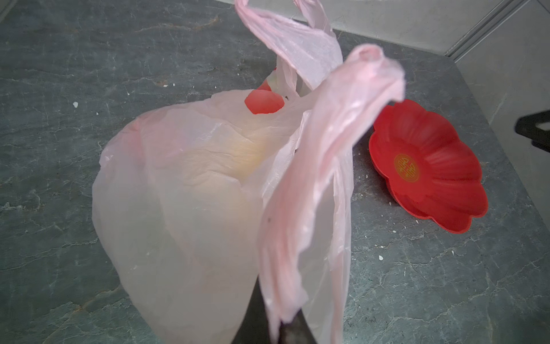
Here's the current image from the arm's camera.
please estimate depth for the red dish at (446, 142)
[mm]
423 millimetres.
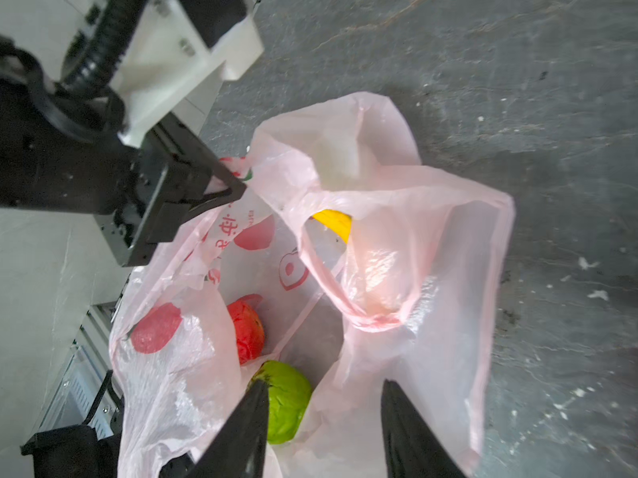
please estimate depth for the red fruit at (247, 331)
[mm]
316 millimetres.
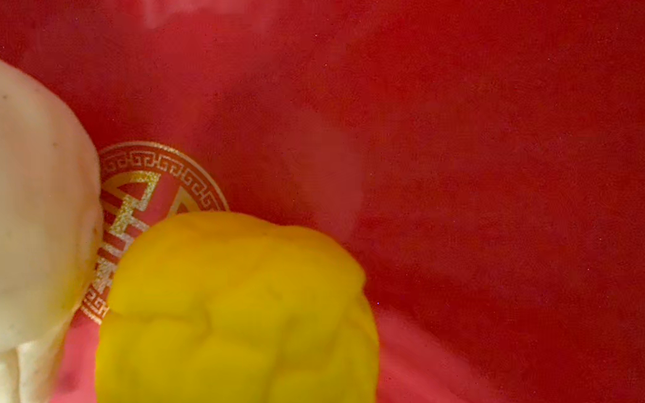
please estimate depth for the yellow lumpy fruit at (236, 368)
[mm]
69 millimetres.
